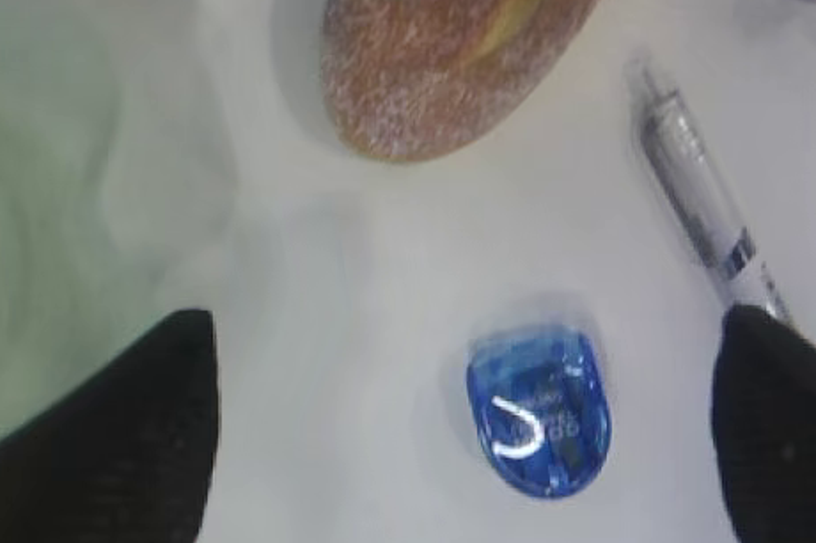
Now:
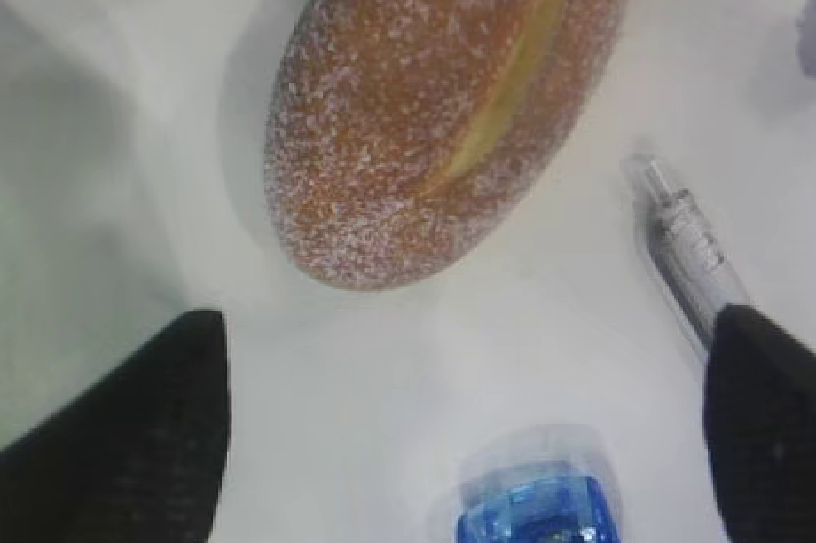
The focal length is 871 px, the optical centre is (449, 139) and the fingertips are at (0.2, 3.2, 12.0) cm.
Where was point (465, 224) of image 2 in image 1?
[492, 95]
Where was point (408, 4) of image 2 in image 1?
out of view
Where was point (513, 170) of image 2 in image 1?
[535, 47]
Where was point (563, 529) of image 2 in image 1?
[556, 372]
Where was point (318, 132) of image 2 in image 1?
[373, 8]
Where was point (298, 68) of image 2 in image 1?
out of view
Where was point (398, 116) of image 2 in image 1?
out of view
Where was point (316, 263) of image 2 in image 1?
[361, 131]
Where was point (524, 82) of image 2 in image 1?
out of view
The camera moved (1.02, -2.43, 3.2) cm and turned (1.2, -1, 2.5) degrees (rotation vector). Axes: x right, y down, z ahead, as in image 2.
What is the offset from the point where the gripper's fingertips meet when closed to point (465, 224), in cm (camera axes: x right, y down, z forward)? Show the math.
Same point in image 1: (492, 95)
Lens distortion: small
With the camera's turn undone = (492, 95) rotated by (-1.2, 1, -2.5) degrees = (506, 111)
Parallax in y = 111 - 224 = -113 px
Pixels from centre = 111 - 139 = -28 px
Depth = (focal length * move down - pixels from centre * move ahead) / parallax = (871 * (-2.43) - (-28) * 3.2) / (-113) = (-2116.53 - (-89.6)) / (-113) = -2026.93 / (-113) = 17.9 cm
Right of the camera = (x - centre x) * depth / focal length = (465 - 449) * 17.9 / 871 = 0.3 cm
Down from the camera = (y - centre y) * depth / focal length = (224 - 139) * 17.9 / 871 = 1.7 cm
Offset = (right, down, depth) - fingertips = (0.3, 1.7, 17.9) - (0.2, 3.2, 12.0) = (0.1, -1.5, 5.9) cm
Between the fingers? no
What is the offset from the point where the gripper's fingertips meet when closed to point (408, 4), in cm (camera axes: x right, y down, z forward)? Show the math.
Same point in image 1: out of view, so can't triangulate
Depth by eye ≈ 16.5 cm
Right of the camera = (x - centre x) * depth / focal length = (408 - 449) * 16.5 / 871 = -0.8 cm
Down from the camera = (y - centre y) * depth / focal length = (4 - 139) * 16.5 / 871 = -2.6 cm
Offset = (right, down, depth) - fingertips = (-0.8, -2.6, 16.5) - (0.2, 3.2, 12.0) = (-1.0, -5.8, 4.5) cm
Between the fingers? no
